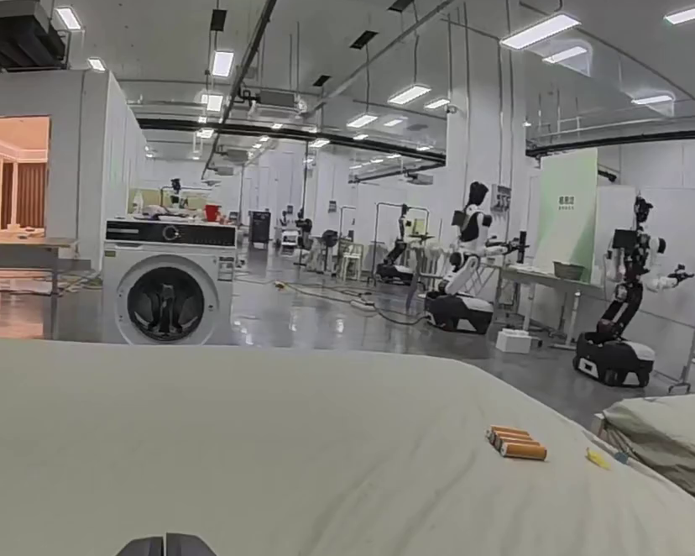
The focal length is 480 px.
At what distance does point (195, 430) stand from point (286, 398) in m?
0.209

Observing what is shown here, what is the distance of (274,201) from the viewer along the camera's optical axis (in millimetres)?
8107

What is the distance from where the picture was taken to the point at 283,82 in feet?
29.072

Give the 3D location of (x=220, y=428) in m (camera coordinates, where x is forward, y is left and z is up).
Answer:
(0.610, 0.166, -0.205)

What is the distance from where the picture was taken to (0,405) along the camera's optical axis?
52.9 cm

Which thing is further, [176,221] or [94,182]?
[94,182]

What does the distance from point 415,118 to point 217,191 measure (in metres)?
3.957

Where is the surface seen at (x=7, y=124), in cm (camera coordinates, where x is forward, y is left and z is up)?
(570.6, 487.3, 253.7)

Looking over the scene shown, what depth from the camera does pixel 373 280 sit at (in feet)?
27.441

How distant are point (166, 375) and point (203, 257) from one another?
1.271 meters

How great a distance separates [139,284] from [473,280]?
413.4cm

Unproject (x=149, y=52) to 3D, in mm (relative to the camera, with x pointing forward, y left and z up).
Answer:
(8129, 3472, 4506)

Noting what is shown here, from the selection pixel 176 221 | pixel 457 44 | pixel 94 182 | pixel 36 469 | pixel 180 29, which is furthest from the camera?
pixel 180 29

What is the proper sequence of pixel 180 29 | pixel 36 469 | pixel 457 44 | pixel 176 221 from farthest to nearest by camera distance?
pixel 180 29 → pixel 457 44 → pixel 176 221 → pixel 36 469

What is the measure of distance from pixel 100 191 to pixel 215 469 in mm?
6653

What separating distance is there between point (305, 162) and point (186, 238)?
6554 mm

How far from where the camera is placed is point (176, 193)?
730.8 centimetres

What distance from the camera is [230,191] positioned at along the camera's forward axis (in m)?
7.931

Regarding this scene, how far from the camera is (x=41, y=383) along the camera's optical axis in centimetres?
64.4

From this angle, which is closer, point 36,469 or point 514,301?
point 36,469

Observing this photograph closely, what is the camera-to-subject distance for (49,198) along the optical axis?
5.848 metres

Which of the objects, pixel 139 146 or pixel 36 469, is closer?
pixel 36 469

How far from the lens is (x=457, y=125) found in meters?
7.353
